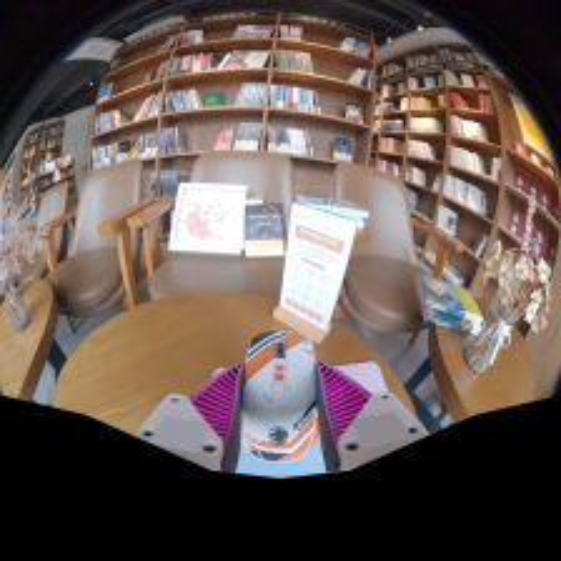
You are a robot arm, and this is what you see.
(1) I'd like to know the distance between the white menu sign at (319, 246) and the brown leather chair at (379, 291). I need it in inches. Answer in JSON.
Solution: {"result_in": 18.9}
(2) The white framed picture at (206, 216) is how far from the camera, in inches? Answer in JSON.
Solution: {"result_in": 31.2}
